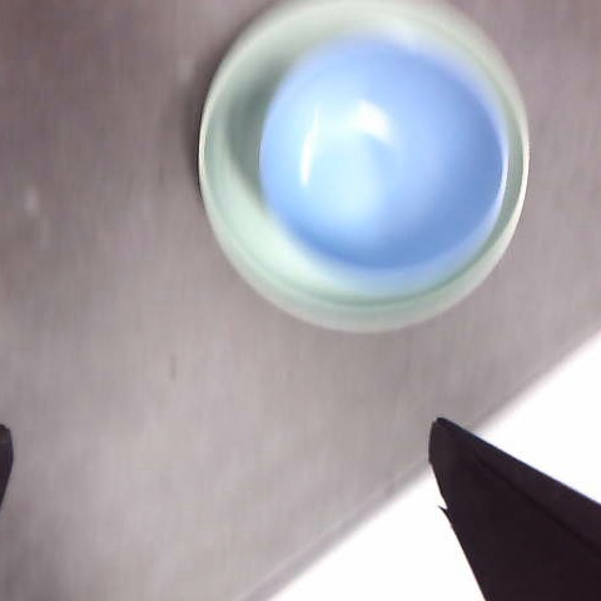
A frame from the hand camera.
What's the move from fingertips to the blue bowl at pixel (385, 153), per gripper axis, in centimetres? Answer: 10.2 right / 3.2 up / 26.8 forward
Which side of the fingers is the green plate at pixel (282, 272) on, and how far over, in centimetres? Answer: 3.5 right
fingertips to the green plate at pixel (282, 272), forward component along the gripper's axis only, in centimetres? Leave out the unit. Answer: 23.1
